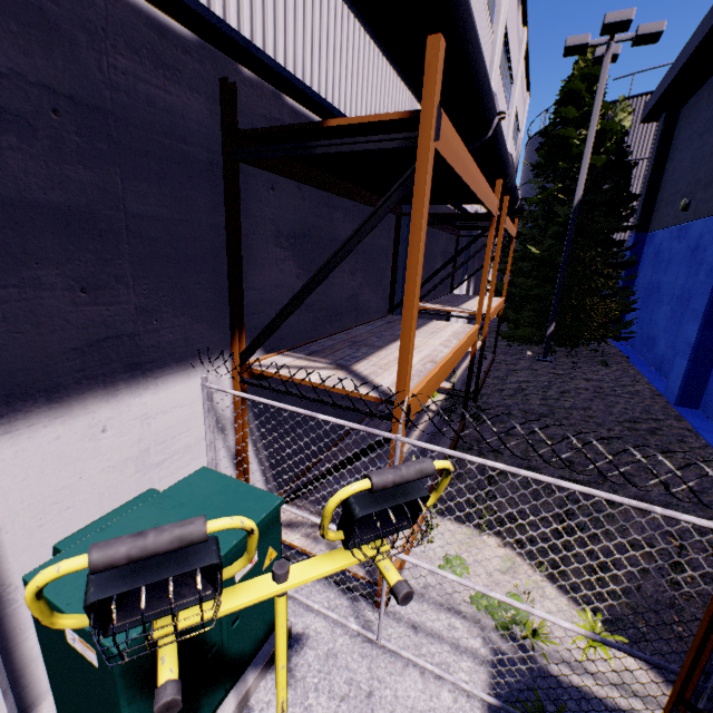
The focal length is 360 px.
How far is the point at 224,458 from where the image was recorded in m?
3.92

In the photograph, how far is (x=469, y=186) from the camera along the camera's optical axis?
12.5ft

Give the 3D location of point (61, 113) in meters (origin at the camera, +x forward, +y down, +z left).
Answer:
(2.14, -1.46, 1.77)

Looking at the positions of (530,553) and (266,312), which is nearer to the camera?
(266,312)

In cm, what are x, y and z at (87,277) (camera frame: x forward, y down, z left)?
(241, -53, 182)

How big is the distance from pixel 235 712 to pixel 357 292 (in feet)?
17.2

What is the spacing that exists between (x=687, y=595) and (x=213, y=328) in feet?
19.3

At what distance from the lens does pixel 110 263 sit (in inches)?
99.7

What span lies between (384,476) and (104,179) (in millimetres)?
2695

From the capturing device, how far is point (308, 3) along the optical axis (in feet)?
12.7

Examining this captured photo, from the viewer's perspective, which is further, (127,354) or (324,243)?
(324,243)

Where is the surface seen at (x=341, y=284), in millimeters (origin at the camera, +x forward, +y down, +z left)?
(5645, -1138, 238)

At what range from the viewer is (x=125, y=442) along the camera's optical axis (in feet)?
9.37

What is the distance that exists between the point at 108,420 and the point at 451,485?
4.77 meters

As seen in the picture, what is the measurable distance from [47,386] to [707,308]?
1243 cm

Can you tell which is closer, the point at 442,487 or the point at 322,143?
the point at 442,487

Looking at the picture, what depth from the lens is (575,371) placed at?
12117 millimetres

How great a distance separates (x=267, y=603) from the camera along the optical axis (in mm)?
2916

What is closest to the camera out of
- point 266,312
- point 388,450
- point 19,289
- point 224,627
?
point 19,289

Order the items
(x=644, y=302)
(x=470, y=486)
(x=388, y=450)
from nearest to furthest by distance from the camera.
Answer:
(x=470, y=486) < (x=388, y=450) < (x=644, y=302)

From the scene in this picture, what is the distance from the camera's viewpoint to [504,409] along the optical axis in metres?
8.68

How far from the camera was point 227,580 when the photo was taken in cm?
240

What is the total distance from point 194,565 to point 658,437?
9757 mm
